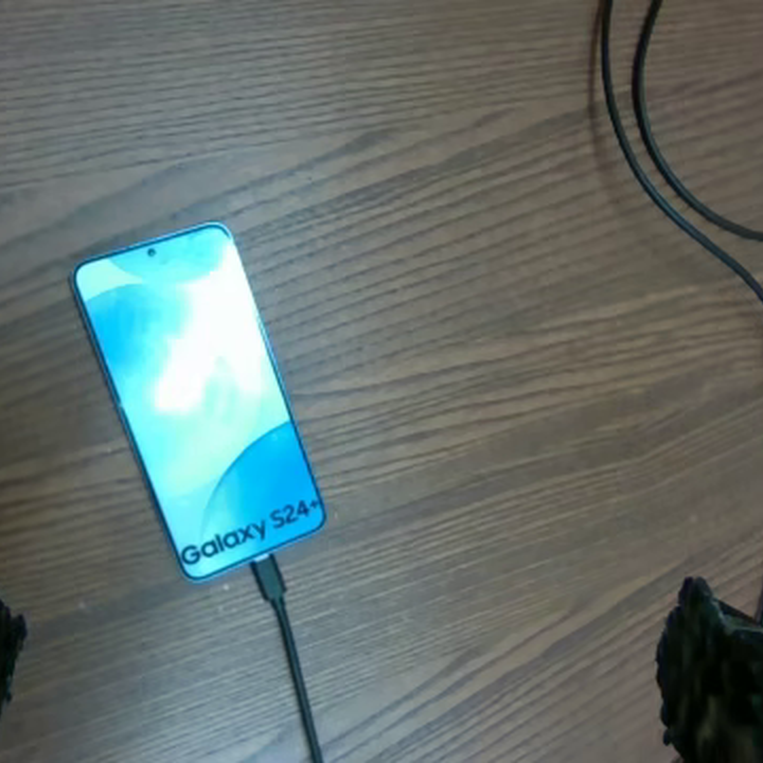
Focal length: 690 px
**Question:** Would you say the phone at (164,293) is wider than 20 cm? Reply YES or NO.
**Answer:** NO

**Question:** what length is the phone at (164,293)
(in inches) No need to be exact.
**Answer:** about 6 in

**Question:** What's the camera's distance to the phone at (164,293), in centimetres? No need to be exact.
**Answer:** about 32 cm

